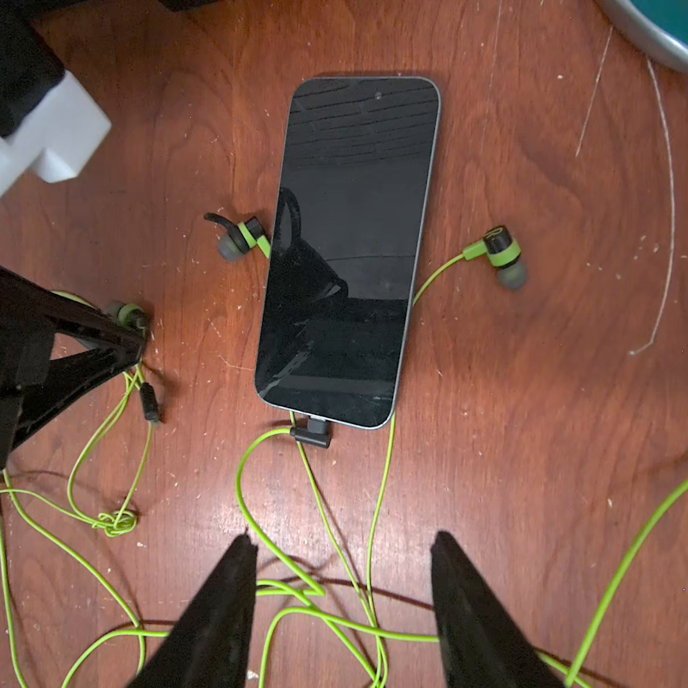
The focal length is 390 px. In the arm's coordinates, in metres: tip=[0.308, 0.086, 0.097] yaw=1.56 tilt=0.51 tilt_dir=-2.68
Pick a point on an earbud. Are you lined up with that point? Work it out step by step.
Earbud: pixel (500, 247)
Where the gripper would land: (394, 452)
Error right in the picture ≈ 0.043 m
Error up in the picture ≈ 0.084 m
Picture right, in the arm's axes = (cos(yaw), sin(yaw)) = (cos(1.56), sin(1.56)) = (0.011, 1.000)
Picture up, in the arm's axes = (-sin(yaw), cos(yaw)) = (-1.000, 0.011)
Move = error right × picture right + error up × picture up = 0.043 × (0.011, 1.000) + 0.084 × (-1.000, 0.011) = (-0.084, 0.044) m
New position = tip + move = (0.308, 0.086) + (-0.084, 0.044) = (0.224, 0.130) m
Distance to move = √((-0.084)² + 0.044²) = 0.095 m
Lined up (within 0.02 m)? 0.095 ≥ 0.02, so no
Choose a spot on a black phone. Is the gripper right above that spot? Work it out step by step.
Black phone: pixel (362, 122)
Where the gripper would land: (394, 452)
Error right in the picture ≈ -0.016 m
Error up in the picture ≈ 0.140 m
Picture right, in the arm's axes = (cos(yaw), sin(yaw)) = (cos(1.56), sin(1.56)) = (0.011, 1.000)
Picture up, in the arm's axes = (-sin(yaw), cos(yaw)) = (-1.000, 0.011)
Move = error right × picture right + error up × picture up = -0.016 × (0.011, 1.000) + 0.140 × (-1.000, 0.011) = (-0.140, -0.014) m
New position = tip + move = (0.308, 0.086) + (-0.140, -0.014) = (0.168, 0.072) m
Distance to move = √((-0.140)² + (-0.014)²) = 0.141 m
Lined up (within 0.02 m)? 0.141 ≥ 0.02, so no
